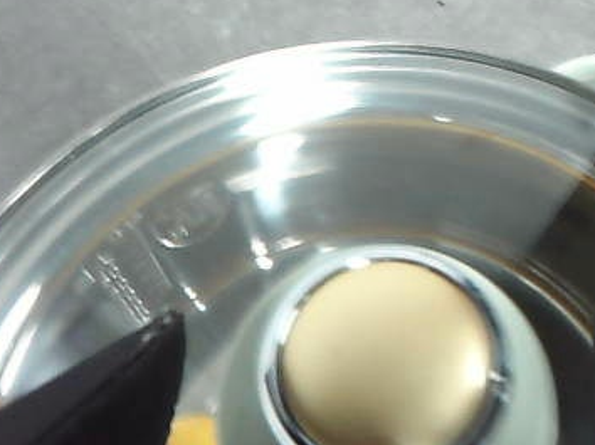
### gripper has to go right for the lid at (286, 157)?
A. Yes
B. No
B

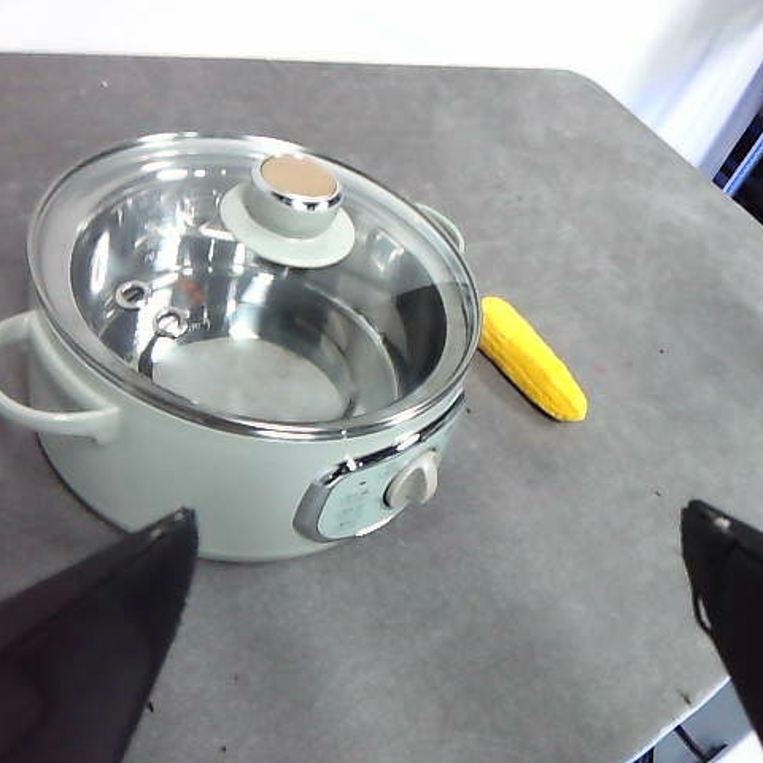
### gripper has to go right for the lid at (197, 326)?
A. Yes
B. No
B

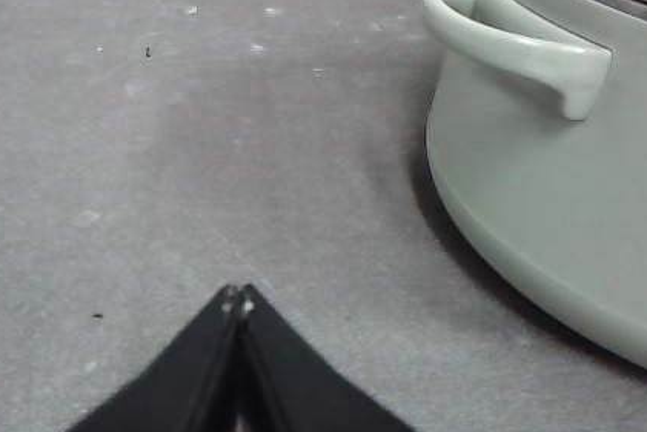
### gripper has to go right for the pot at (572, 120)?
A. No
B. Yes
B

